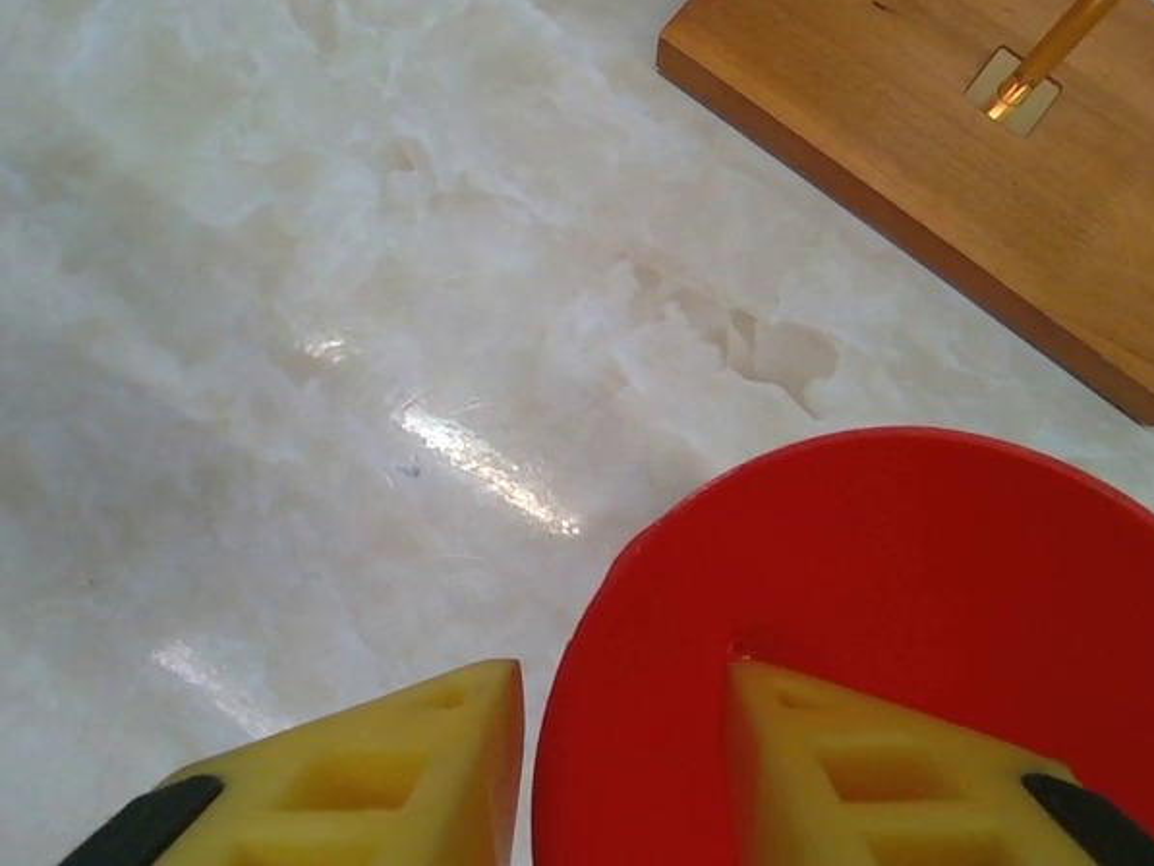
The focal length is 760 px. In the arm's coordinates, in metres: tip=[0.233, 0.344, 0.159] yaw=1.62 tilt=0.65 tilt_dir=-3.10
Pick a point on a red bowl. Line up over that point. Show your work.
Red bowl: pixel (948, 575)
Where the gripper would land: (624, 697)
Gap right in the image ≈ 0.041 m
Gap up in the image ≈ 0.014 m
Image right, in the arm's axes = (cos(yaw), sin(yaw)) = (cos(1.62), sin(1.62)) = (-0.049, 0.999)
Image up, in the arm's axes = (-sin(yaw), cos(yaw)) = (-0.999, -0.049)
Move = gap right · image right + gap up · image up = 0.041 · (-0.049, 0.999) + 0.014 · (-0.999, -0.049) = (-0.016, 0.040) m
Goal = tip + move = (0.233, 0.344) + (-0.016, 0.040) = (0.217, 0.384) m
Distance to move = √((-0.016)² + 0.040²) = 0.043 m
Already lined up (within 0.02 m)? 0.043 ≥ 0.02, so no
